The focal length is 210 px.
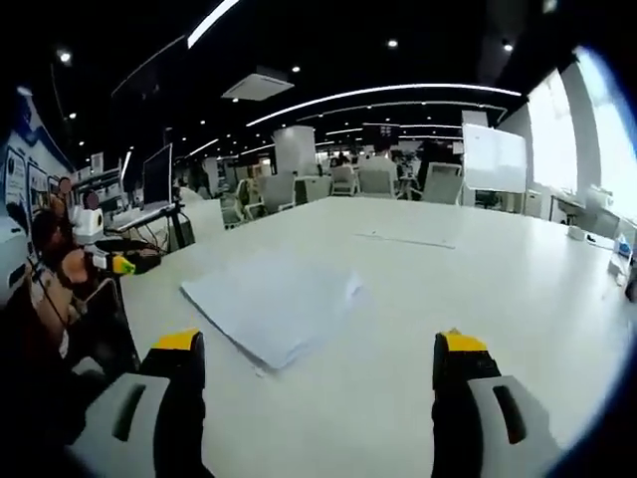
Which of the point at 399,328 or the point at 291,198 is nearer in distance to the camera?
the point at 399,328

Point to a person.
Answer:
[50, 259]

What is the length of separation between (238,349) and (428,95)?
557.3 cm

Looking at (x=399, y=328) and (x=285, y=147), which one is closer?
(x=399, y=328)

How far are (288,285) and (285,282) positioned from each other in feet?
0.047

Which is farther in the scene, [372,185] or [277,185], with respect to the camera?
[277,185]

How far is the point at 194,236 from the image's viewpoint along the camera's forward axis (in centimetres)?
186.2

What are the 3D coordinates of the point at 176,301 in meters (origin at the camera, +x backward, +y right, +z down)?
(-0.323, -0.273, 0.115)

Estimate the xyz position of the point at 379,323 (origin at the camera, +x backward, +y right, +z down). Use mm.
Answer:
(-254, 80, 108)

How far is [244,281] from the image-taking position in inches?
15.12

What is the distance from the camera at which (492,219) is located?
617 millimetres

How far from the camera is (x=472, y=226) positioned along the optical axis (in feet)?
1.852

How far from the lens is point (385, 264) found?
40.7 cm

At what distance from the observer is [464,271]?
1.099 ft

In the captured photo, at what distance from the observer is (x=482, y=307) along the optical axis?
0.235 meters

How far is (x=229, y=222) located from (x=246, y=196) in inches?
16.18

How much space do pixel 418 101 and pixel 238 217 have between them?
4.885 m

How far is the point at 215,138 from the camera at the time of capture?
179.87 inches
